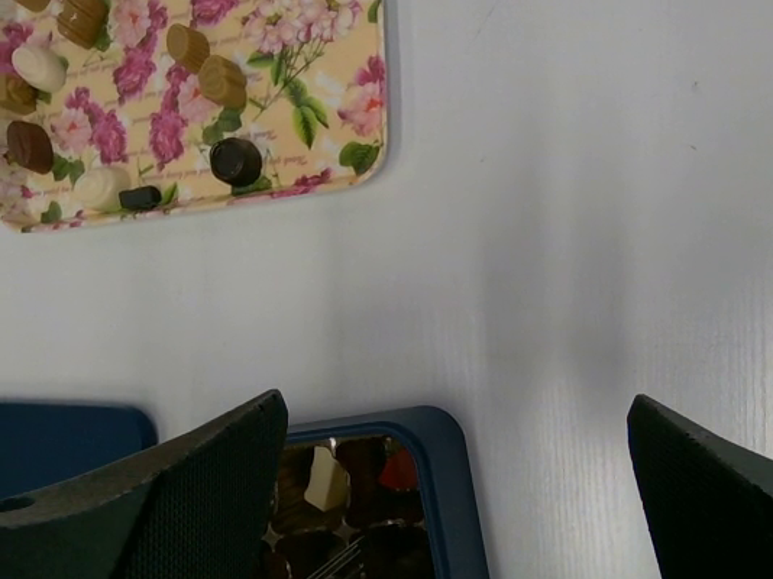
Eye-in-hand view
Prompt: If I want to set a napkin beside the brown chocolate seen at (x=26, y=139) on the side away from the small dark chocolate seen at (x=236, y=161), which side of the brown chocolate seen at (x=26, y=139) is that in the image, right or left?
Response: left

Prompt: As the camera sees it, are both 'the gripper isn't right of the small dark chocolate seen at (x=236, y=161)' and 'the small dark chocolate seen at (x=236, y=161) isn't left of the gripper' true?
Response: no

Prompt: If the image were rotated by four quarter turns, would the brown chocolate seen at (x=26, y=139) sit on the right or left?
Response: left

